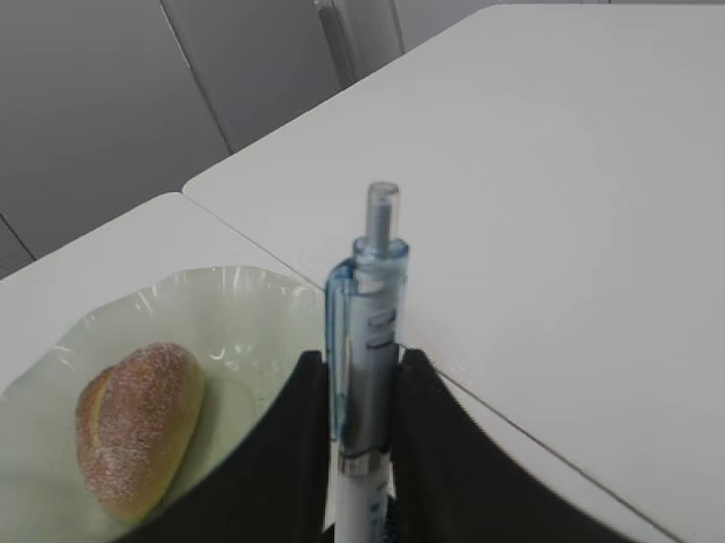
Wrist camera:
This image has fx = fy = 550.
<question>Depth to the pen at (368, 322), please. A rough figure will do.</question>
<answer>0.11 m</answer>
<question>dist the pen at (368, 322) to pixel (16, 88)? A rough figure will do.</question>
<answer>1.05 m</answer>
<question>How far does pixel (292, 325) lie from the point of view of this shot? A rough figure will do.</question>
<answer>0.38 m</answer>
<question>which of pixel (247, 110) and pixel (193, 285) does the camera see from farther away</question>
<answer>Pixel (247, 110)</answer>
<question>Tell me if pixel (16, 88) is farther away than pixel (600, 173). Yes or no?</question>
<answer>Yes</answer>
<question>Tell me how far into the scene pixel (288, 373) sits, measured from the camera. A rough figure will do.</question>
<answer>0.38 m</answer>
